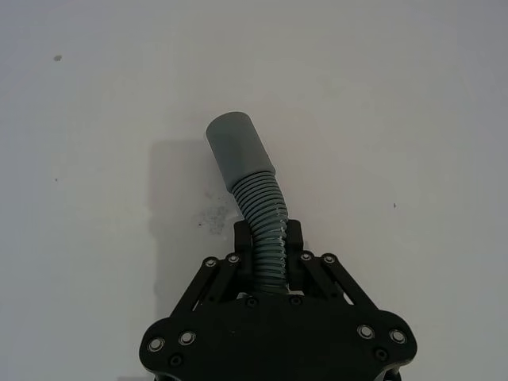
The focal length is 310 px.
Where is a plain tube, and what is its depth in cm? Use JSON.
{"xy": [247, 167], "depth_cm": 17.1}
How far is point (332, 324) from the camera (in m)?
0.105
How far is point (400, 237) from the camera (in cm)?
17.9
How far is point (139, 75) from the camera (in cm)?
21.0
